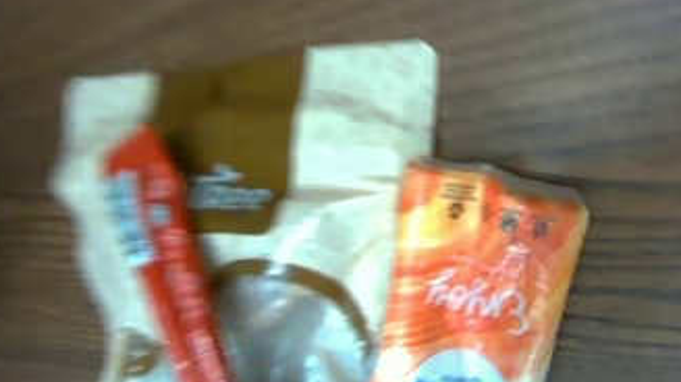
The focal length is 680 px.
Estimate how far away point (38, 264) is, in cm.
29.8
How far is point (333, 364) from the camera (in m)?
0.223
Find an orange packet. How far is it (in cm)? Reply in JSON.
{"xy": [491, 231], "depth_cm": 17.7}
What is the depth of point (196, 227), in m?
0.221
